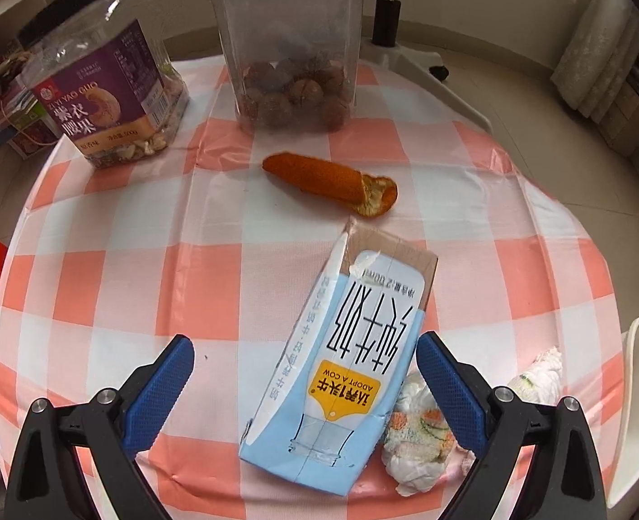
The orange peel @ 334,183 further away than the flattened light-blue milk carton @ 343,368? Answer yes or no.
=> yes
The checked tablecloth @ 99,287 further away than the crumpled tissue @ 415,436? Answer yes or no.
=> yes
Pixel 485,141 further away than pixel 467,91? Answer yes or no.
=> no
Pixel 189,199 further away than pixel 141,306? Answer yes or no.
=> yes
What's the distance to pixel 86,313 from the camera position, in cm? Leave out the unit.
=> 14.1
Kindly provide the distance between the checked tablecloth @ 99,287 and the flattened light-blue milk carton @ 343,368. Answer in cm. Leave out the unit.
=> 16.9
Say the depth of pixel 372,183. Answer in cm. Leave out the unit.
=> 16.5
For the log: distance between the crumpled tissue @ 415,436 and the orange peel @ 334,183, in cm? Leave out the unit.
=> 13.8
